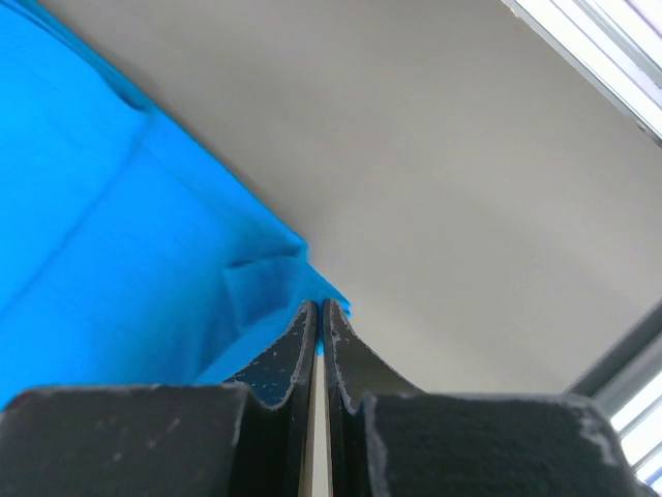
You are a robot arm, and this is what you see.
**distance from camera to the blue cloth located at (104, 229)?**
0.199 m

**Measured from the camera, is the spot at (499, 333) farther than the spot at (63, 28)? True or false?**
true

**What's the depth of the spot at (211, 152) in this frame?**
0.192 m

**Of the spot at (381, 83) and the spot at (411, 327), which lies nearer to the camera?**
the spot at (381, 83)

